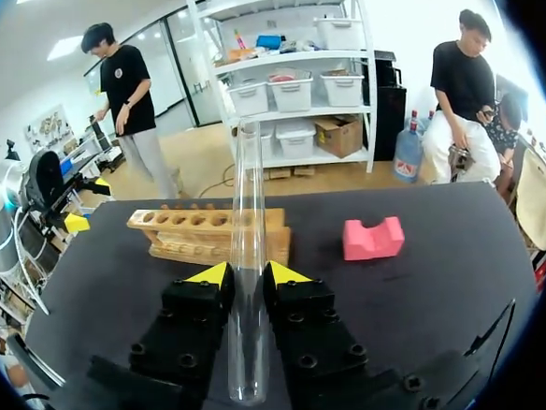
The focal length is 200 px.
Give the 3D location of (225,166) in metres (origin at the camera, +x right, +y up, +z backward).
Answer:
(-0.498, 0.411, -2.028)

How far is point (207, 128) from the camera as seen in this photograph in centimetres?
311.7

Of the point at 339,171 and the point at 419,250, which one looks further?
the point at 339,171

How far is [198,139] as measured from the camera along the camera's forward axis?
2.770 metres

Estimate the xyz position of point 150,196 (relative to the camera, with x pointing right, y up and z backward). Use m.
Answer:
(-1.340, 0.081, -1.887)

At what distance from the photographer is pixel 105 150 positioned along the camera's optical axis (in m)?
2.628

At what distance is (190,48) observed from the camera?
89.36 inches

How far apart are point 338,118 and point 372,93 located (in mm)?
378

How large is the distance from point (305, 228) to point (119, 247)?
0.378 meters

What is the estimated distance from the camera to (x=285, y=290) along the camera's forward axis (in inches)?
3.15

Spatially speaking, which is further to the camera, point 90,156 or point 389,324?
point 90,156

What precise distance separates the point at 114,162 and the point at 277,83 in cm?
332.2

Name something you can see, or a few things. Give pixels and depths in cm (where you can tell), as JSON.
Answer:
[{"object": "clear test tube", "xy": [249, 256]}, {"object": "pink block", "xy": [374, 239], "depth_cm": 24.9}]

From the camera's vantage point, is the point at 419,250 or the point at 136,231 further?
the point at 136,231

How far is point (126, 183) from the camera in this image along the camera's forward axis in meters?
2.246

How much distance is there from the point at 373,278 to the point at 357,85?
4.315 ft

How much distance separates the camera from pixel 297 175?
5.571 ft

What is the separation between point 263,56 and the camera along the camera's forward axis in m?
1.057
